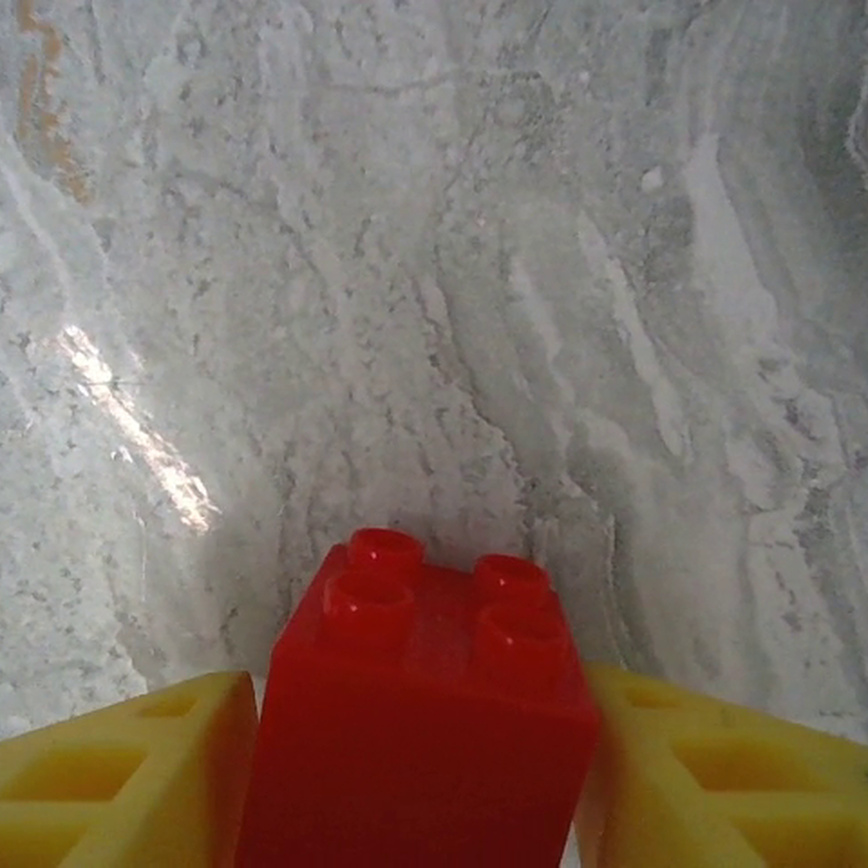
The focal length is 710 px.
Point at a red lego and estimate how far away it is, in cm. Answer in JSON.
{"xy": [429, 727], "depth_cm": 6.7}
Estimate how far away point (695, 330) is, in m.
0.089
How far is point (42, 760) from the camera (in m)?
0.068
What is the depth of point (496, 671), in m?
0.070
